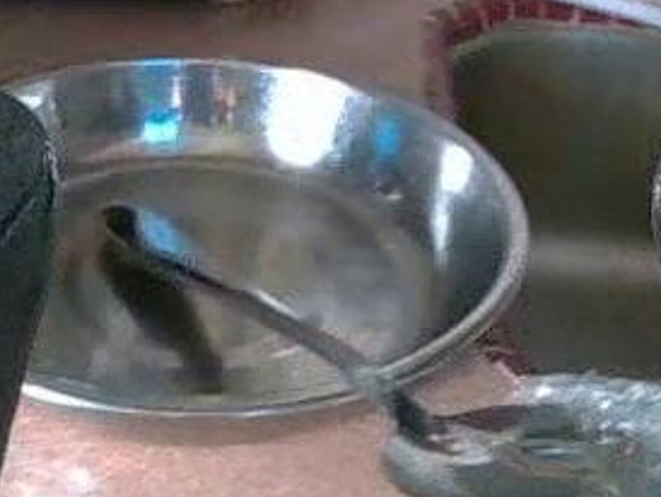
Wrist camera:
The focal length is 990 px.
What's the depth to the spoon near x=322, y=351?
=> 245 millimeters
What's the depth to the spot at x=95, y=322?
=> 244 millimeters
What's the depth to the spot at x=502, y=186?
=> 268 millimeters
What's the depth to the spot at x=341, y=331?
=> 253 millimeters
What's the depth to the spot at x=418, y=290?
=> 270 millimeters
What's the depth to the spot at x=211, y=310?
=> 253 millimeters
